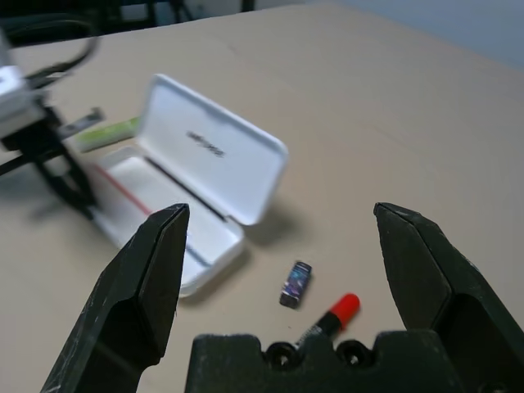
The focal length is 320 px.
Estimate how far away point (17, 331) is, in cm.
25.6
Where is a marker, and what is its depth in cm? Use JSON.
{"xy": [336, 319], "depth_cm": 26.5}
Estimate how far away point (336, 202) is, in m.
0.38
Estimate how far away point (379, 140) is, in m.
0.49
